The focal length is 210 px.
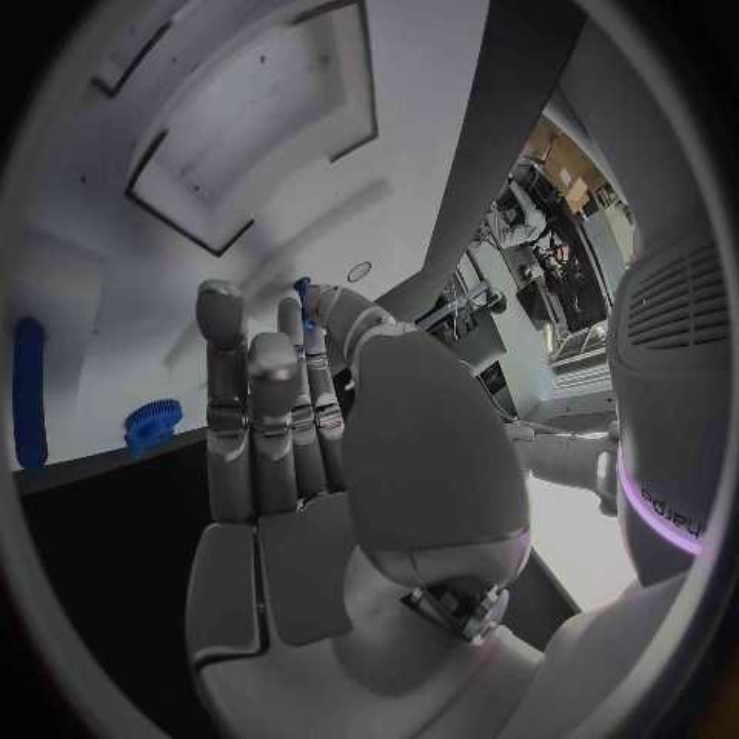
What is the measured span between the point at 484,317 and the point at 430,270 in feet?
4.53

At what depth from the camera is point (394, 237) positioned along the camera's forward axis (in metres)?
0.15

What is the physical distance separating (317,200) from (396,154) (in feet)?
0.15

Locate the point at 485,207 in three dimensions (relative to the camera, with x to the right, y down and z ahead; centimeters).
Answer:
(14.2, -15.3, 19.1)

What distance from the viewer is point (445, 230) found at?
0.656ft

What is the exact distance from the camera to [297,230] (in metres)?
0.10

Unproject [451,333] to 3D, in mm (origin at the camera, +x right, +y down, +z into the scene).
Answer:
(648, -215, 1457)

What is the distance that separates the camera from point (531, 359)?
2814mm

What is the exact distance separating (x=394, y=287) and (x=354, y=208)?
7.14 inches

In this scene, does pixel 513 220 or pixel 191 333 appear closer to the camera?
pixel 191 333

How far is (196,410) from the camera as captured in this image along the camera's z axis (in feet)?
0.66

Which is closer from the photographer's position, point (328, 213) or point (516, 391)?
point (328, 213)

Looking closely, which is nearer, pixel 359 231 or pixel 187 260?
pixel 187 260

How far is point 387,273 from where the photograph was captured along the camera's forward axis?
8.11 inches

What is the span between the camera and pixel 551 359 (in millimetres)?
2689

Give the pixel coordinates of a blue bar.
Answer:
(28, 394)

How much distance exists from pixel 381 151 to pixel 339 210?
33 mm

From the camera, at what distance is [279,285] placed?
12.0cm
